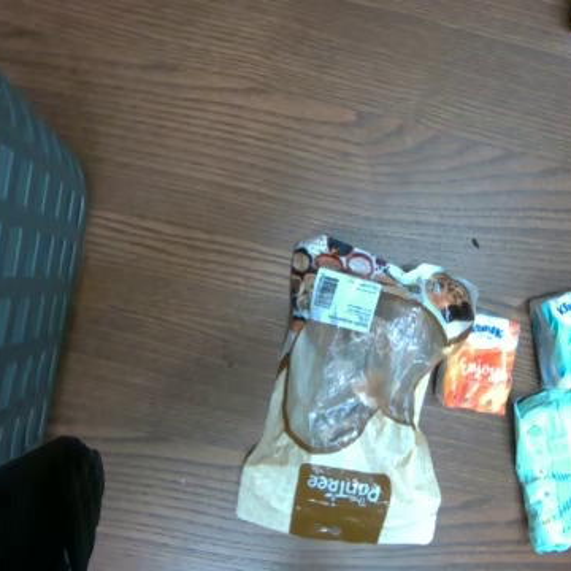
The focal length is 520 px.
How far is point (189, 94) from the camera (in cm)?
40.2
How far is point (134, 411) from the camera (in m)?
0.40
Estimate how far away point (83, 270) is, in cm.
39.4
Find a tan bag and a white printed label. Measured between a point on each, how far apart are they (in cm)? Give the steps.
Tan bag: pixel (337, 476), depth: about 37.5 cm
White printed label: pixel (344, 298), depth: about 37.7 cm
Gap across the image: about 13.0 cm
Depth gap = 37.7 - 37.5 = 0.2 cm
Straight-line distance = sqrt(gap across the image^2 + depth gap^2) = sqrt(13.0^2 + 0.2^2) = 13.0 cm
